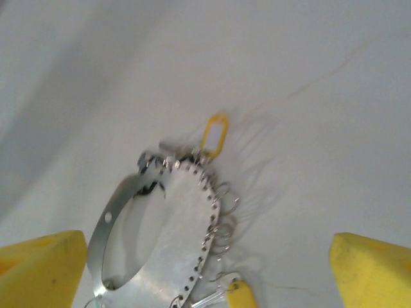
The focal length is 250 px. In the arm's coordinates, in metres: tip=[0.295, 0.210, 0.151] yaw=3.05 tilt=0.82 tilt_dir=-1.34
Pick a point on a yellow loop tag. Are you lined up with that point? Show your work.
Yellow loop tag: pixel (215, 135)
Spot straight below the gripper: (257, 237)
Gap right in the picture ~ -0.038 m
Gap up in the picture ~ 0.100 m
Picture right, in the arm's axes = (cos(yaw), sin(yaw)) = (cos(3.05), sin(3.05)) = (-0.996, 0.091)
Picture up, in the arm's axes = (-sin(yaw), cos(yaw)) = (-0.091, -0.996)
Move = gap right * picture right + gap up * picture up = -0.038 * (-0.996, 0.091) + 0.100 * (-0.091, -0.996) = (0.029, -0.103) m
Target = tip + move = (0.295, 0.210) + (0.029, -0.103) = (0.324, 0.107) m
Distance to move = sqrt(0.029**2 + (-0.103)**2) = 0.107 m
Lined up (within 0.02 m)? 0.107 >= 0.02, so no
